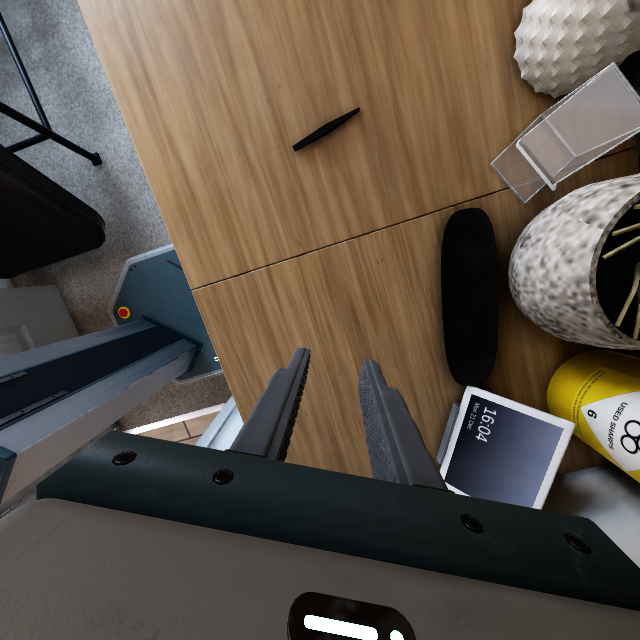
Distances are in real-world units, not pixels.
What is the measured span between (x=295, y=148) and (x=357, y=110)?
0.090 meters

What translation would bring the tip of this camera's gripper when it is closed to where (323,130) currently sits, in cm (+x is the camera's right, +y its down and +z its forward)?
(-0.6, -27.9, 14.4)

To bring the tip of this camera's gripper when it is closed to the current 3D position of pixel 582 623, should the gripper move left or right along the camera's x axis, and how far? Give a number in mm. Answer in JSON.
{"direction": "right", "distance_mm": 33}

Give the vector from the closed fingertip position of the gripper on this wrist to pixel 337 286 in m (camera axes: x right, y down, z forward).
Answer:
(0.014, -0.085, 0.188)

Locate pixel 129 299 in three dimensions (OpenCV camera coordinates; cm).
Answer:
(-74.7, -8.0, 107.1)

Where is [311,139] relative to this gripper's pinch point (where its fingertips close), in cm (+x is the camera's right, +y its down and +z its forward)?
(-2.2, -26.9, 14.8)

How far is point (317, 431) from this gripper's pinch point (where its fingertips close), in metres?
0.272

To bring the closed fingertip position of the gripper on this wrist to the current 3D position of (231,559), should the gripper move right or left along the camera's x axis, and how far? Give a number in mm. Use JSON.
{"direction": "left", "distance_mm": 26}

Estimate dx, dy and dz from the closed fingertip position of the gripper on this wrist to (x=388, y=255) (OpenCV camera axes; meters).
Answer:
(0.085, -0.127, 0.177)

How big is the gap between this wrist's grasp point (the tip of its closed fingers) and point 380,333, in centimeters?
21.4

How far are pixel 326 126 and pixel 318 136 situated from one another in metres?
0.015

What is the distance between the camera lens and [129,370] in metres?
0.762

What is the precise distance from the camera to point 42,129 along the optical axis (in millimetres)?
982

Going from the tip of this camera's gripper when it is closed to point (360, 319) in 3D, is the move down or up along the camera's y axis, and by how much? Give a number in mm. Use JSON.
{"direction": "up", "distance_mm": 37}

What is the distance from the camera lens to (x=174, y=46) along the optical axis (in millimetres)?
342

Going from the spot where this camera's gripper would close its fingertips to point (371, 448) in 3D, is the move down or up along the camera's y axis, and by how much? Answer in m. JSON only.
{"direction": "down", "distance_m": 0.025}

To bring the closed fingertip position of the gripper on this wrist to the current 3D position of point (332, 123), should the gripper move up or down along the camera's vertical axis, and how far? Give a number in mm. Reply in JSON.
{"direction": "up", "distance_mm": 286}

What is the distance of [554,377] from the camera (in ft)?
1.327

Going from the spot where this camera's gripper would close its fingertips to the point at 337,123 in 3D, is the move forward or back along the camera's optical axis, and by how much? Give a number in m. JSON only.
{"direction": "forward", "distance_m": 0.143}
